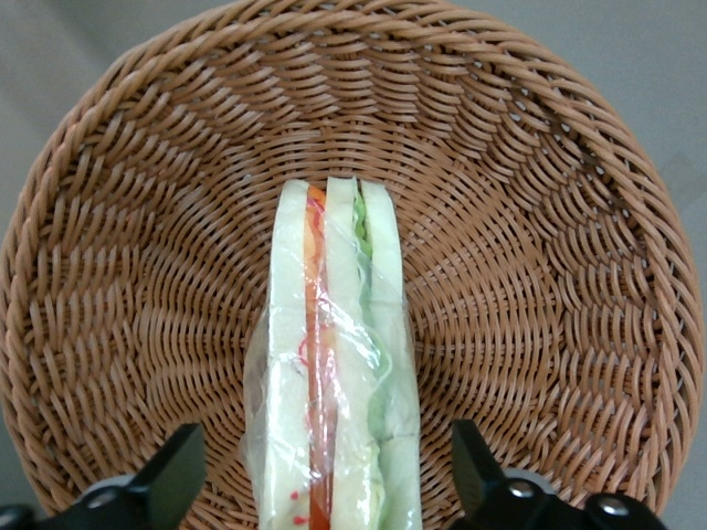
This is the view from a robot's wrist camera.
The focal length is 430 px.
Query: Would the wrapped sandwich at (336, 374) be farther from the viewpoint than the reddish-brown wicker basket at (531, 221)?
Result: No.
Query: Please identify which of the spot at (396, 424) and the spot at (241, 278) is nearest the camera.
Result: The spot at (396, 424).
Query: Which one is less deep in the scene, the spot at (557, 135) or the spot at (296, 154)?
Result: The spot at (557, 135).
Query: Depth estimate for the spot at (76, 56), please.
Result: 8.9 in.
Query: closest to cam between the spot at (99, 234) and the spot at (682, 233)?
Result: The spot at (682, 233).
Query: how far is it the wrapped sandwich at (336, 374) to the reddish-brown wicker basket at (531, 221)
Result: 5.0 in.
